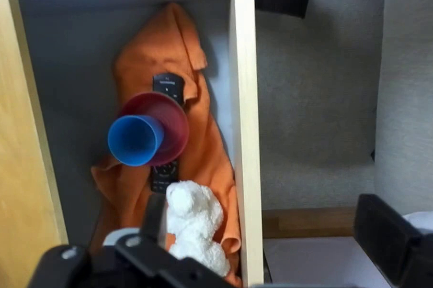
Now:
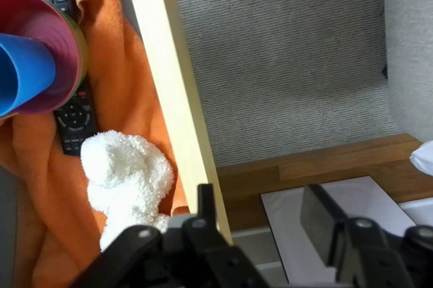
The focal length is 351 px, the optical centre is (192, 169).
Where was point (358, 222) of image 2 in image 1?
on the gripper
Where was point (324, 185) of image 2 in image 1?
[313, 239]
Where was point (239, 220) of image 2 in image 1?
hidden
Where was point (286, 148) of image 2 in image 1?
[288, 203]
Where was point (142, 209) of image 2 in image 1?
[204, 236]
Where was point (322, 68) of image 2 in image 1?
[324, 144]
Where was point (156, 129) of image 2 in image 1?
[215, 183]
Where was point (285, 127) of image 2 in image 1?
[289, 186]
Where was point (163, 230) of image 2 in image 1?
[215, 252]
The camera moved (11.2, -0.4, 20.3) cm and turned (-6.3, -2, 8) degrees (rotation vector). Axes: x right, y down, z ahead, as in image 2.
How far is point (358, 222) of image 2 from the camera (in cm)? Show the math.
Same point in image 1: it moves with the camera, so can't triangulate
Depth ~ 12.6 cm
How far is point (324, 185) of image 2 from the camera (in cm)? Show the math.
Same point in image 1: (313, 239)
Lens distortion: small
Corrected for the turn = (313, 239) rotated by (6.3, 2, -8) degrees = (331, 182)
Parallax in x = 331 - 324 = 7 px, too small to triangulate
Depth ~ 109.7 cm
